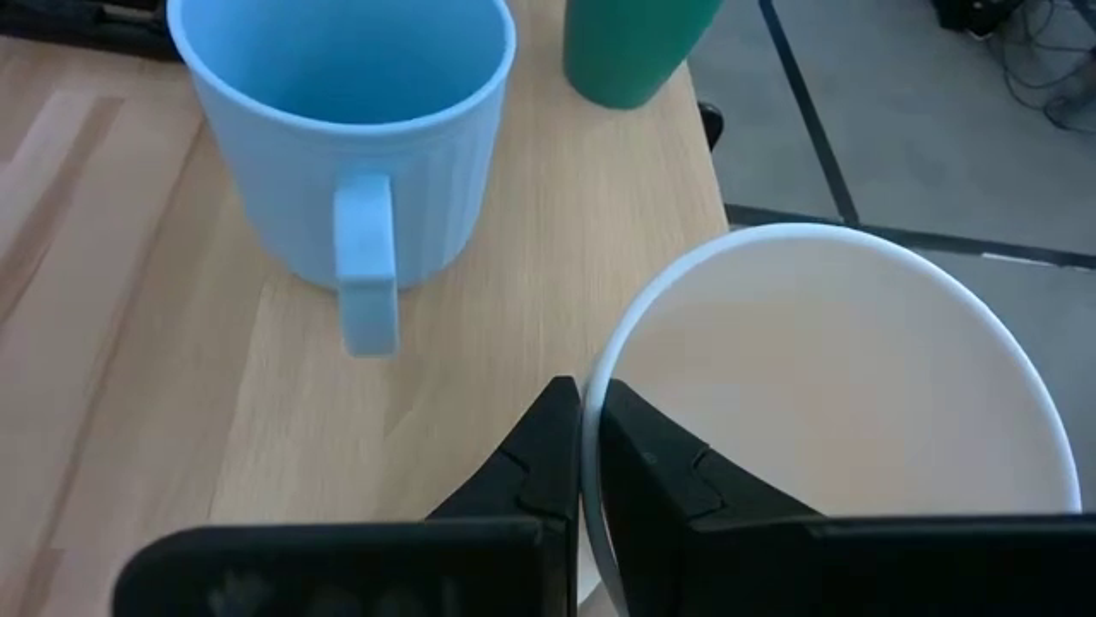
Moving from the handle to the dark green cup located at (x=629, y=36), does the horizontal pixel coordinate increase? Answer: yes
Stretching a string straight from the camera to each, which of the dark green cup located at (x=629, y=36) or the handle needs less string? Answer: the handle
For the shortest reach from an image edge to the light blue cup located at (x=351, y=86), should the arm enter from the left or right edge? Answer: left
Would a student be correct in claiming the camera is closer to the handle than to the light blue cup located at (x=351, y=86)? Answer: yes
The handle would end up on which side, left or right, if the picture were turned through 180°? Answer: right
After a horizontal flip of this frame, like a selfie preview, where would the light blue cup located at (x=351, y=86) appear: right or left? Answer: right
